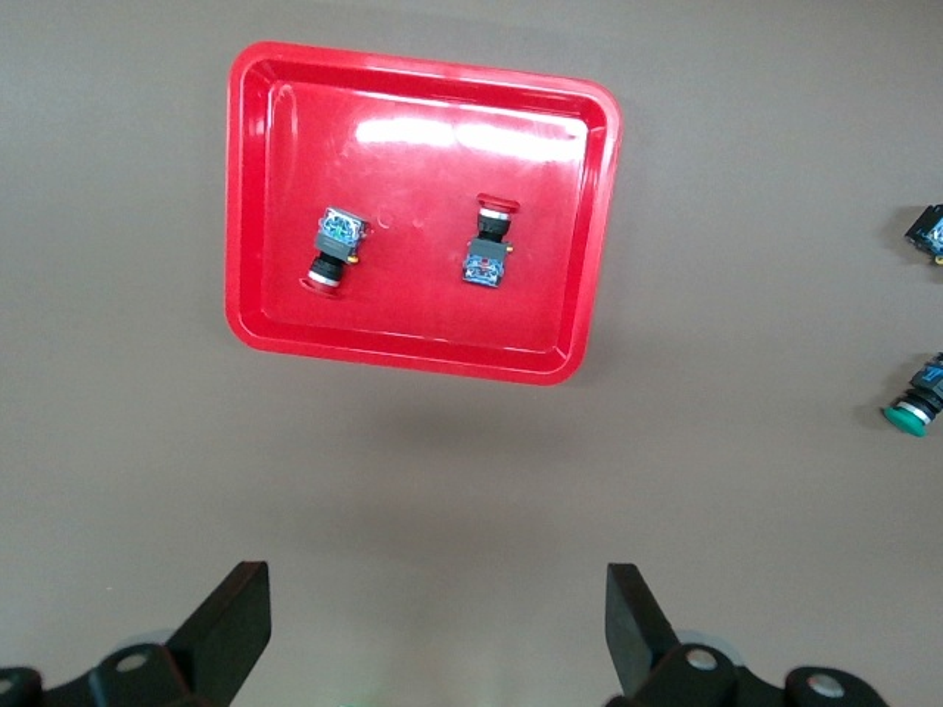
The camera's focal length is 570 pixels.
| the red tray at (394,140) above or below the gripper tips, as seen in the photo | Above. |
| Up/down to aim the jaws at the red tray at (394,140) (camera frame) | Up. |
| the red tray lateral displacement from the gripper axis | Left by 6.4 cm. |
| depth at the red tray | 51.0 cm. |
